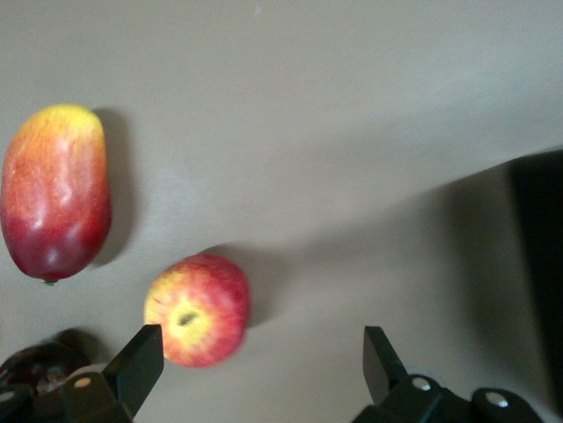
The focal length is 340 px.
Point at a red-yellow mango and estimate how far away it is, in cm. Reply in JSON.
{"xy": [54, 189], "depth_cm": 21.1}
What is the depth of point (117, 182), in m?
0.263
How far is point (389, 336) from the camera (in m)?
0.273
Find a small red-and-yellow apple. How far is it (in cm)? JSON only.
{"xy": [198, 309], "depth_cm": 20.7}
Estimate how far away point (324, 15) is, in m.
0.248
